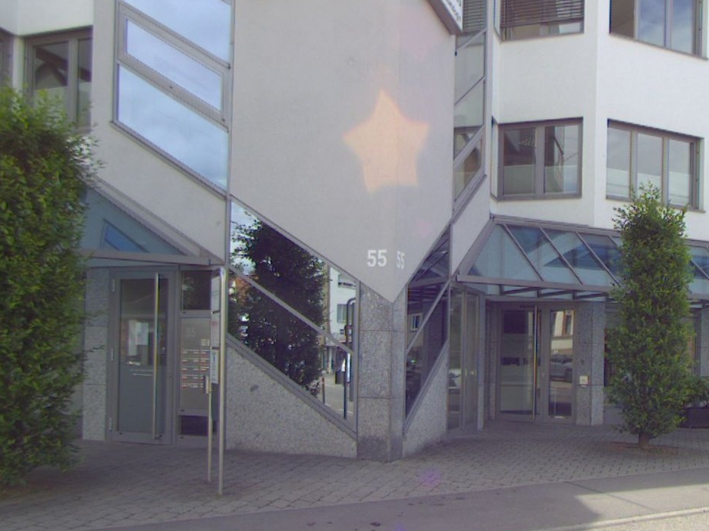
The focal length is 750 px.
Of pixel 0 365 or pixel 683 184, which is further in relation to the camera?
pixel 683 184

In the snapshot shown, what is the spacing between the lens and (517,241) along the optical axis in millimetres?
14046

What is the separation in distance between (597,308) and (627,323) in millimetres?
3361

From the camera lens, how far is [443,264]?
11587 millimetres

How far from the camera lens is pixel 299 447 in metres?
9.48

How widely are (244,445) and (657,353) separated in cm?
611

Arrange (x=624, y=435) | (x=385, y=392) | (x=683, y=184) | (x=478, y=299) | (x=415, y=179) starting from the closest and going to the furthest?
(x=385, y=392)
(x=415, y=179)
(x=624, y=435)
(x=478, y=299)
(x=683, y=184)

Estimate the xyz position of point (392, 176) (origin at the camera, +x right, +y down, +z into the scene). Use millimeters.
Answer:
(484, -1040, 9392)

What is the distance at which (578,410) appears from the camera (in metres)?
14.5

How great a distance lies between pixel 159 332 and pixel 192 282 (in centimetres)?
120

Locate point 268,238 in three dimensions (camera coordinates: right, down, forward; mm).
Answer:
(-1404, -410, 12764)

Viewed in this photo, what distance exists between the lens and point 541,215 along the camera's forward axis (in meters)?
15.0

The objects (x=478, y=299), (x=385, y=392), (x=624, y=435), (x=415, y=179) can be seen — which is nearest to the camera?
(x=385, y=392)

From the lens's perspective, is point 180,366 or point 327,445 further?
point 180,366

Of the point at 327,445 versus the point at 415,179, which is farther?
the point at 415,179

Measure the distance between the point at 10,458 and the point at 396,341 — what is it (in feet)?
14.6

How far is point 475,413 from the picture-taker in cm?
1311

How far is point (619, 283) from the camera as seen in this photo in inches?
451

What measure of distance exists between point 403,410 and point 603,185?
817cm

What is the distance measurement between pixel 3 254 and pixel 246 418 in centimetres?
357

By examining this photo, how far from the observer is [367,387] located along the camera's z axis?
9220 millimetres

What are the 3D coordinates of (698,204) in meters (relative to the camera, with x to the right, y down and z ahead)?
(7.53, -1.31, 15.92)

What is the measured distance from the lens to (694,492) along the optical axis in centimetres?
764
